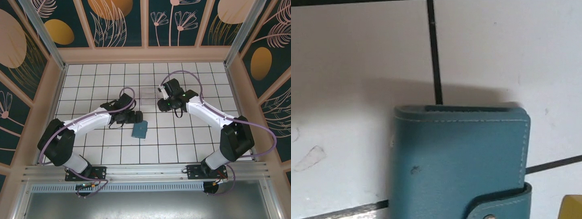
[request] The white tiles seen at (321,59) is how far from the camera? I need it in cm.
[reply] Approx. 14.0 cm.
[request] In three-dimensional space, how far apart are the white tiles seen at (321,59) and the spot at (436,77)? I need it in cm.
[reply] Approx. 5.6 cm.
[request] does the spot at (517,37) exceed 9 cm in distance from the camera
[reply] Yep.
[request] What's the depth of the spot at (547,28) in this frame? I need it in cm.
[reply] Approx. 17.9 cm.
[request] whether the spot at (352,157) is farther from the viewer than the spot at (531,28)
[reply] Nope.
